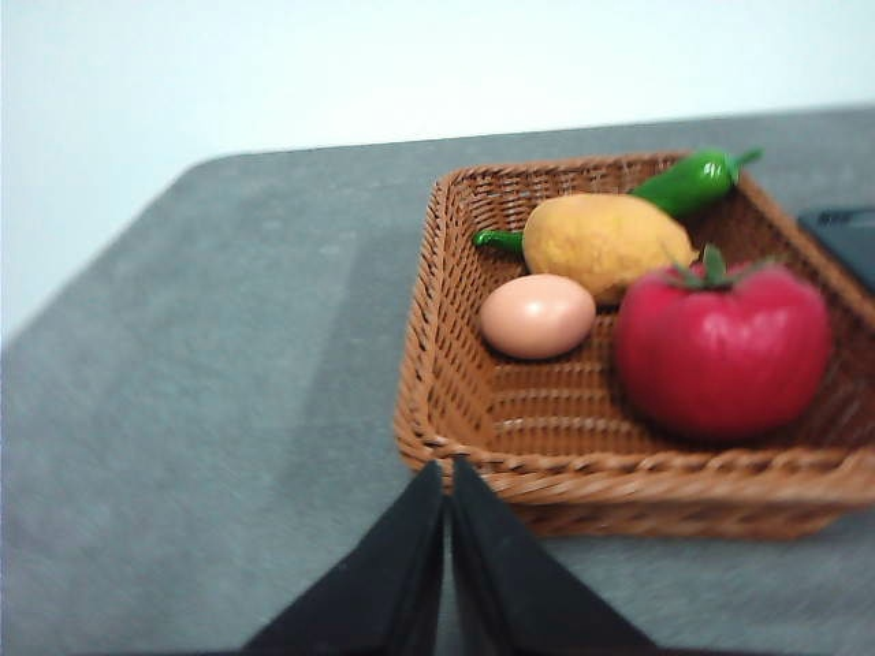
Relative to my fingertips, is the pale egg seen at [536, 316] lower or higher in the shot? The pale egg seen at [536, 316] is higher in the shot.
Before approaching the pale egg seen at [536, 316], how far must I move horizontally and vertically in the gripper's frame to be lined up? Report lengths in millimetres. Shift 42mm right and 29mm down.
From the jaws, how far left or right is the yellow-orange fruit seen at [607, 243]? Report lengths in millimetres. 83mm right, approximately.
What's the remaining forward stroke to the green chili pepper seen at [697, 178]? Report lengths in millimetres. That'd be 270mm.
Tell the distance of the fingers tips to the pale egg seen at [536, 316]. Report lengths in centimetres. Distance is 18.6cm.
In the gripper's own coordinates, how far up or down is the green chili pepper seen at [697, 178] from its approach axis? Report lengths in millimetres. It's 25mm up in the gripper's frame.
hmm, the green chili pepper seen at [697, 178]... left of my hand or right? Right.
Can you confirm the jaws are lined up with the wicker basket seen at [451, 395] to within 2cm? No.
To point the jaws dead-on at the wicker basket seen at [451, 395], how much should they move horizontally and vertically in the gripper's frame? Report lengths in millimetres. You'd move 1mm right and 47mm down.
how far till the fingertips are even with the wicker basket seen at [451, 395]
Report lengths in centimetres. Around 12.9cm to go.
